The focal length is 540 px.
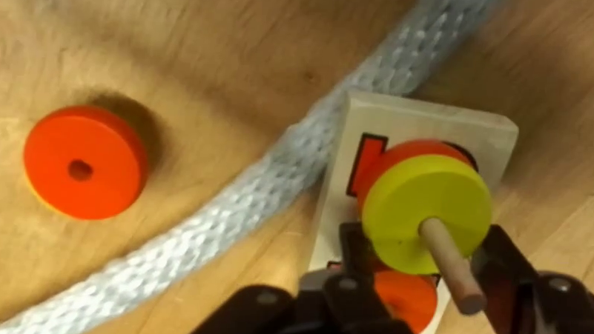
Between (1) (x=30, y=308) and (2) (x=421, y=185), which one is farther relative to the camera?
(1) (x=30, y=308)

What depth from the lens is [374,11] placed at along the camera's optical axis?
167 millimetres

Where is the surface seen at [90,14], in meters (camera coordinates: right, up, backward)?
(-0.062, 0.046, -0.170)

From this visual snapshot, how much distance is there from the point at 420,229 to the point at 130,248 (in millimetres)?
112

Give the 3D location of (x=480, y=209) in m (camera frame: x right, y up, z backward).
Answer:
(0.051, -0.012, -0.149)

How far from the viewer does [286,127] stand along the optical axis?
0.602 ft

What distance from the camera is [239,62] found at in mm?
175

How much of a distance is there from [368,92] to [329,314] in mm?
75

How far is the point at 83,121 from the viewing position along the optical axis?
0.164 metres

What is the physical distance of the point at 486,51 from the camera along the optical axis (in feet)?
0.560

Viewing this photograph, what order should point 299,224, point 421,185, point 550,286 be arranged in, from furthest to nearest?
point 299,224 → point 421,185 → point 550,286

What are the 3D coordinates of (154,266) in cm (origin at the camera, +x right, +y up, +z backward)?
(-5.0, -3.5, -19.3)

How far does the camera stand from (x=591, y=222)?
19.6cm

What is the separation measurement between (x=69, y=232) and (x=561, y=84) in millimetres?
179

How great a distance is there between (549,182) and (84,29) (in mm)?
163

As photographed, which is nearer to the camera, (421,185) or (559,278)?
(559,278)

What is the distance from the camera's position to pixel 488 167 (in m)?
0.166

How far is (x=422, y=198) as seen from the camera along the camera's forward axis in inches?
5.80

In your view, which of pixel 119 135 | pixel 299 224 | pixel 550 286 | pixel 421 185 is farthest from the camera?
pixel 299 224

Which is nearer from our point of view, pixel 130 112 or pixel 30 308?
pixel 130 112

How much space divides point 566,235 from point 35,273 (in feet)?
0.663

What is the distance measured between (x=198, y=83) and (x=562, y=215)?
13.8 centimetres

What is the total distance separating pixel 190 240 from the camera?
19.0 cm
